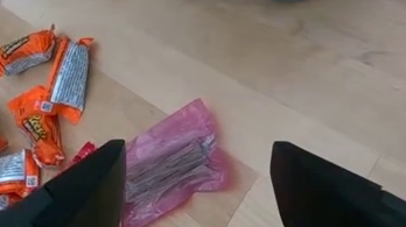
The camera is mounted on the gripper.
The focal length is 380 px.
[request] which direction should the robot hand go, and how much, to face the mauve wrapper at (169, 164) straight on
[reply] left 0.3 in and down 3.4 in
[request] How far ahead of the fingertips is the mauve wrapper at (169, 164), measured along the gripper's pointing direction?
[reply] 5.1 in
